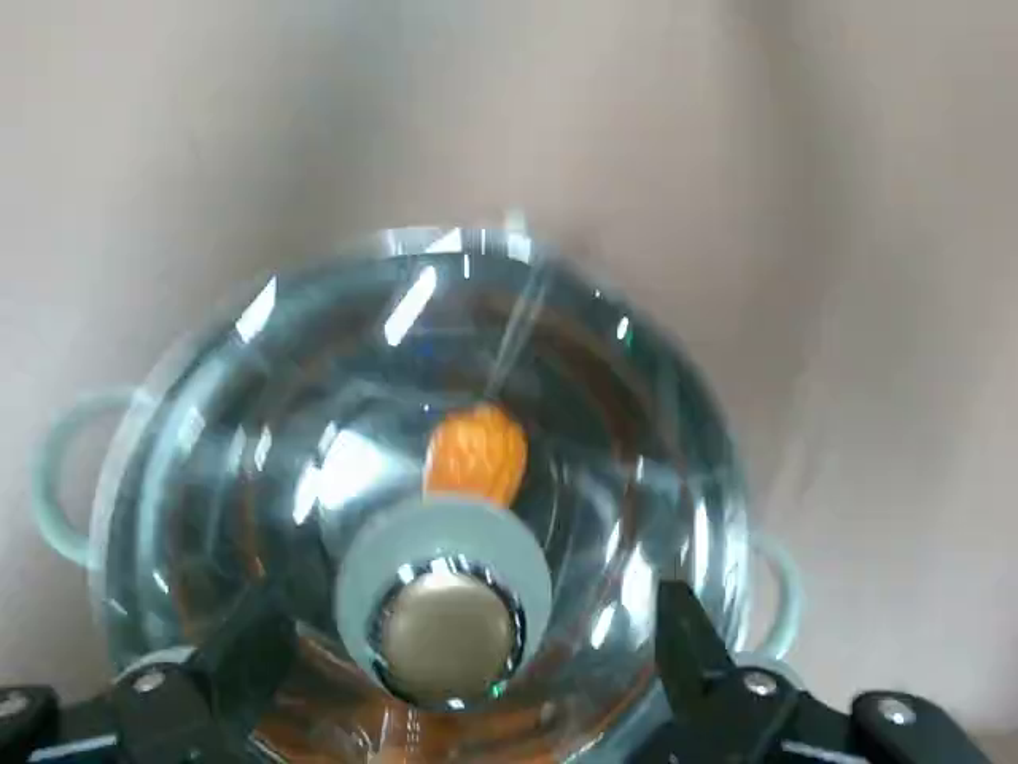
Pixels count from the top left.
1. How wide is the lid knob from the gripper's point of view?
4.3cm
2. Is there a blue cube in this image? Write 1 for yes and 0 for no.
0
